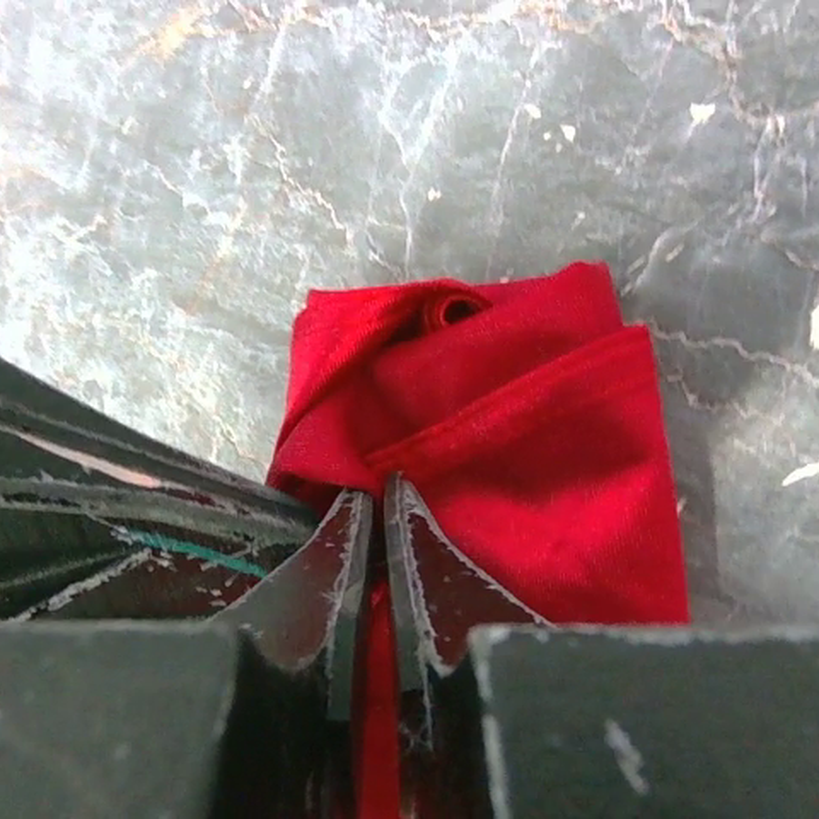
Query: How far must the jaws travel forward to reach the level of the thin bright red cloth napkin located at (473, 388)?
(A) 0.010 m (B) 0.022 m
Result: A
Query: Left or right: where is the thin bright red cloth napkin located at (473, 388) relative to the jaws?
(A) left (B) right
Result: B
